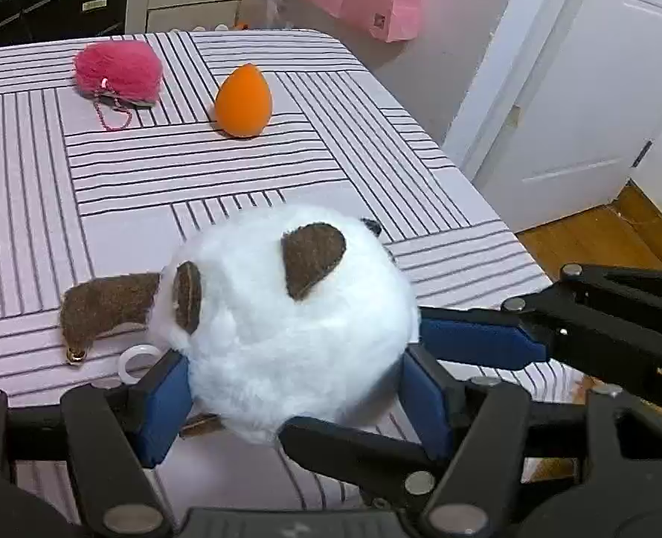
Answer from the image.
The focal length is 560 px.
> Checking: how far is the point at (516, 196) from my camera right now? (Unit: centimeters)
128.0 centimeters.
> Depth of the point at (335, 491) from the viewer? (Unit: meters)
0.236 meters.
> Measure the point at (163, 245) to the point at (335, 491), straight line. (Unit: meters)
0.160 meters.
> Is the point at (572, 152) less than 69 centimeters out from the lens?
No.
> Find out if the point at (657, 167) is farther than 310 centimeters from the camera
No.
